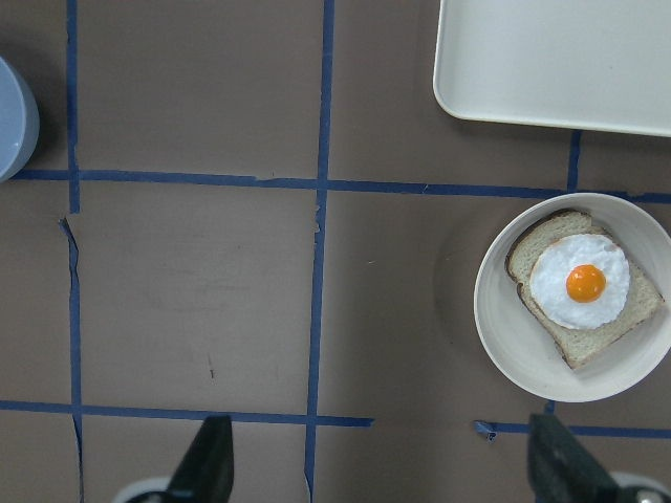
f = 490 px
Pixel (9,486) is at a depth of 0.51 metres.
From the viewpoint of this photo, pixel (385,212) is 0.47 metres away.
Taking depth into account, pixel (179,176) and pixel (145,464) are 0.30 metres apart.
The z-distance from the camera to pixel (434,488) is 0.51 metres.
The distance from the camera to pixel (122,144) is 0.47 metres.
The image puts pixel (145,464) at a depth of 0.51 metres.
